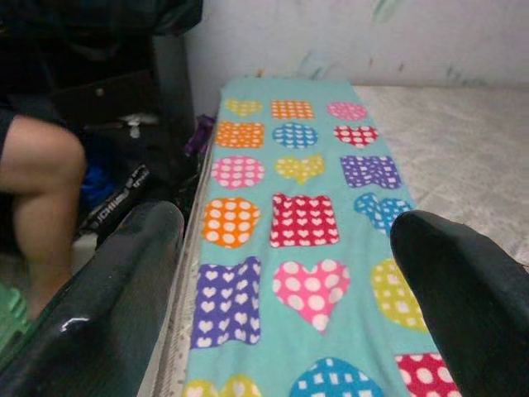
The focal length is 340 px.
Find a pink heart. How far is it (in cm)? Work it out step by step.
Position in the image: (312, 293)
Opposite edges: (278, 269), (337, 301)
Span in pixels = sqrt((337 - 278)**2 + (301 - 269)**2) = 67 px
True span ~ 11.1 cm
Distance = focal length * true span / span in pixels = 340 * 11.1 / 67 = 56.3 cm
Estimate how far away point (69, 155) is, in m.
0.73
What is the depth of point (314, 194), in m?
0.74
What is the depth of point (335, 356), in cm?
45.4
